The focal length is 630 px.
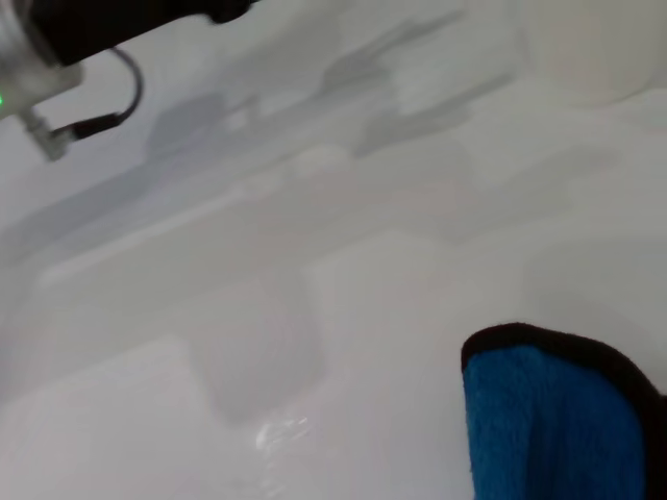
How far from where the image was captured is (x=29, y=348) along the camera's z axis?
1.141 ft

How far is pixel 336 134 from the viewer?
1.222 ft

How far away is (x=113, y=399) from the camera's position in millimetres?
308

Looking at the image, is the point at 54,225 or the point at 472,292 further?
the point at 54,225

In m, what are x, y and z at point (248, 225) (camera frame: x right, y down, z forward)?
(-0.050, -0.014, 0.345)

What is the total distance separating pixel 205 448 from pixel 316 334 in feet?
0.226

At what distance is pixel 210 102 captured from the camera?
17.19 inches

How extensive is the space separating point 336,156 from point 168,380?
152 millimetres

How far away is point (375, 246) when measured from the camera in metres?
0.306

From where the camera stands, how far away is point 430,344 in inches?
10.60

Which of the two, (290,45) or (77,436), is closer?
(77,436)

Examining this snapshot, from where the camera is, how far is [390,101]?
0.373m

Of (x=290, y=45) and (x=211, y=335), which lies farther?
(x=290, y=45)

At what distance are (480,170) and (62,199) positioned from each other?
27.6 cm

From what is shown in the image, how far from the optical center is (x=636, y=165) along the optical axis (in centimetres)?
28.8

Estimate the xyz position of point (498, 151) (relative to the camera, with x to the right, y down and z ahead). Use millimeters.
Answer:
(80, -51, 320)

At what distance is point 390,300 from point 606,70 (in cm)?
15.8

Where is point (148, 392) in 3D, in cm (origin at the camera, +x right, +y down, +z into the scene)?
(-9.2, 6.7, 30.3)

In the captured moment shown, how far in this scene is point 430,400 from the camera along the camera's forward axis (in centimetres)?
25.7

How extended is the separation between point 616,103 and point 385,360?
0.170m

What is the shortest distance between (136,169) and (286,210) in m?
0.132
